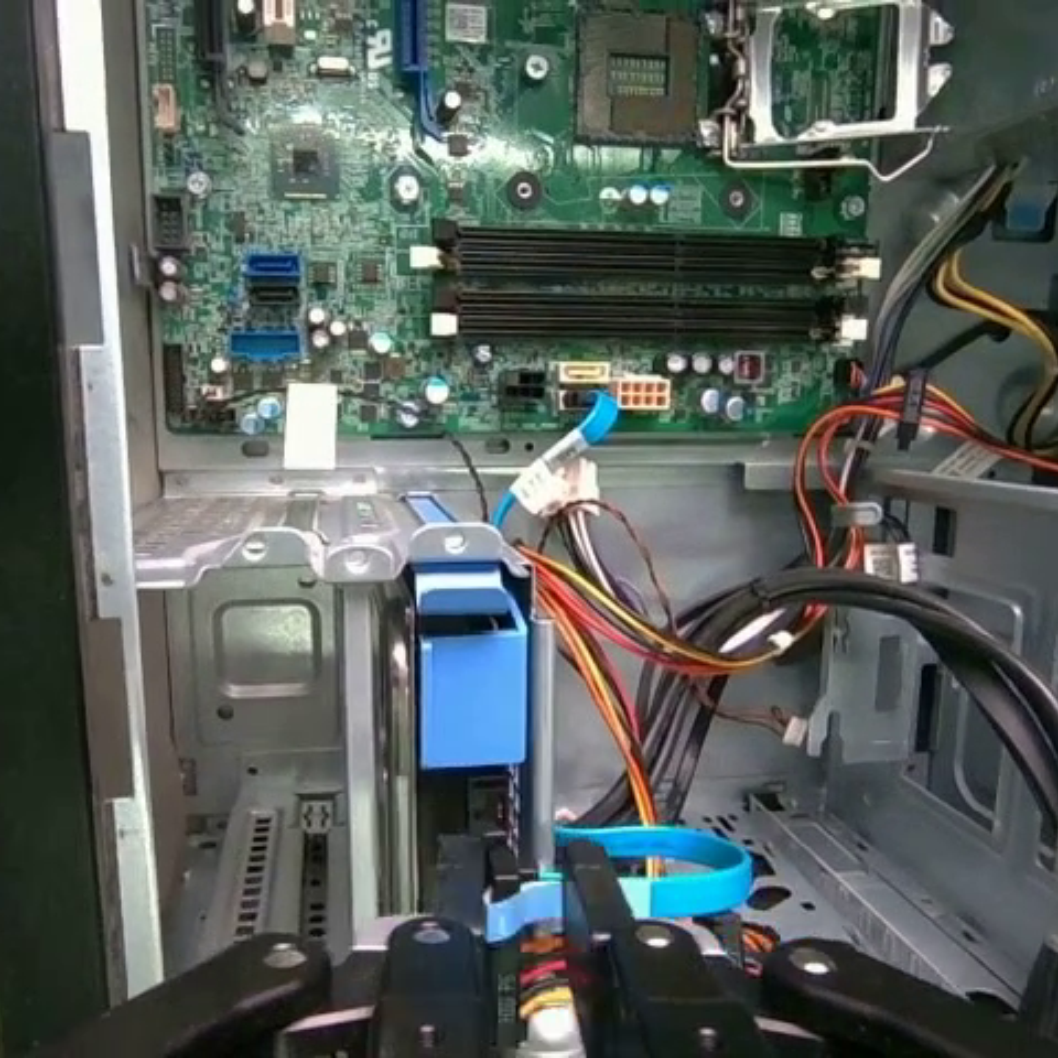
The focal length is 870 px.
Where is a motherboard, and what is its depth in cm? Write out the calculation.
Position in the image: (459, 210)
Edges: (150, 218), (862, 218)
Size in pixels = 862 − 150 = 712 px
Actual size ≈ 24.4 cm
Distance = focal length × actual size / size in pixels = 870 × 24.4 / 712 = 29.8 cm
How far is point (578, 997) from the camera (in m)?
0.125
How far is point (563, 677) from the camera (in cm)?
33.7
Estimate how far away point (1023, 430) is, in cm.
30.8
